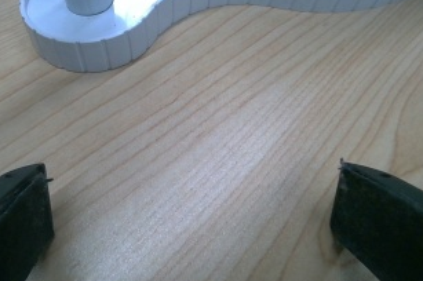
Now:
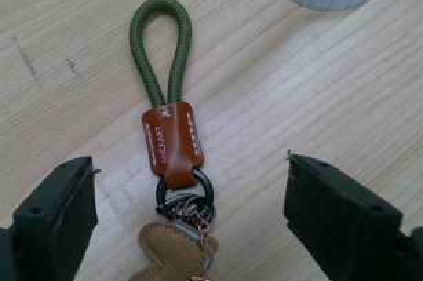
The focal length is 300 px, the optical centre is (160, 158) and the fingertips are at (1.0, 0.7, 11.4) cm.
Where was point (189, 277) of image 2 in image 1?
out of view
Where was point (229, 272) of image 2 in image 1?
out of view
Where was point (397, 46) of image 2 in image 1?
[167, 110]
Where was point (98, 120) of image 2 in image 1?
out of view
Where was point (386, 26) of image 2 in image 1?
[155, 89]
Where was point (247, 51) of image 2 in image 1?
out of view
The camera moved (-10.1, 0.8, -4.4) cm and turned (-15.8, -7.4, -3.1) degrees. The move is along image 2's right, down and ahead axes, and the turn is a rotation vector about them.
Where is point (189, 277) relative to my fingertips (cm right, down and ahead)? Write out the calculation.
Match in image 1: out of view, so can't triangulate
Estimated depth: about 13.3 cm
Right of the camera = (x - centre x) * depth / focal length = (189 - 160) * 13.3 / 300 = 1.3 cm
Down from the camera = (y - centre y) * depth / focal length = (277 - 158) * 13.3 / 300 = 5.3 cm
From the fingertips = (right, down, depth) - fingertips = (1.3, 5.3, 13.3) - (1.0, 0.7, 11.4) = (0.3, 4.6, 1.9) cm
Between the fingers? no
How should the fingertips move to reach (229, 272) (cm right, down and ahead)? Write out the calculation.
Match in image 1: out of view, so can't triangulate
Estimated depth: about 13.8 cm
Right of the camera = (x - centre x) * depth / focal length = (229 - 160) * 13.8 / 300 = 3.2 cm
Down from the camera = (y - centre y) * depth / focal length = (272 - 158) * 13.8 / 300 = 5.2 cm
From the fingertips = (right, down, depth) - fingertips = (3.2, 5.2, 13.8) - (1.0, 0.7, 11.4) = (2.2, 4.5, 2.4) cm
Between the fingers? no
